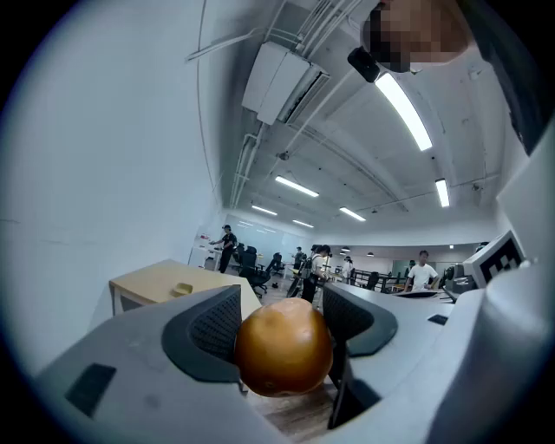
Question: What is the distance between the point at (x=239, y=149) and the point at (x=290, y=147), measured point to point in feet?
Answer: 3.8ft

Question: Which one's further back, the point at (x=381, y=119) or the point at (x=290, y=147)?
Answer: the point at (x=290, y=147)

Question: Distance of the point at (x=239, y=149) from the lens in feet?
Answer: 8.9ft

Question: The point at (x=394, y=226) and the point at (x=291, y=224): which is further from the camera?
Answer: the point at (x=291, y=224)

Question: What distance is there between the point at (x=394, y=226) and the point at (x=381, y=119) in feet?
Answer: 12.0ft

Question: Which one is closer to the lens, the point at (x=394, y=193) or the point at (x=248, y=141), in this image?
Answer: the point at (x=248, y=141)

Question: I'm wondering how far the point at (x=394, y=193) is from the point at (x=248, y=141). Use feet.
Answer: 12.2ft

